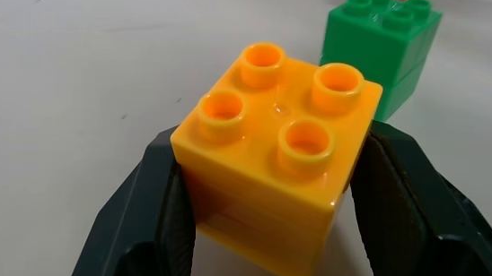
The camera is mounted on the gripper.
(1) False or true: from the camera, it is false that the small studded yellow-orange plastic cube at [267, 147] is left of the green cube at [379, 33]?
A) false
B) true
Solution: A
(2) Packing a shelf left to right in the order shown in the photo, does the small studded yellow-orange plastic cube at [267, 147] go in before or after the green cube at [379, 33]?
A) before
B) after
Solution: A
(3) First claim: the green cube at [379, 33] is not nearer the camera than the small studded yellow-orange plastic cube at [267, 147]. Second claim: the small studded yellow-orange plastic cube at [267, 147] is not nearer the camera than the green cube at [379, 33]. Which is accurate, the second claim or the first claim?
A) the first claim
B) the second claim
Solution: A
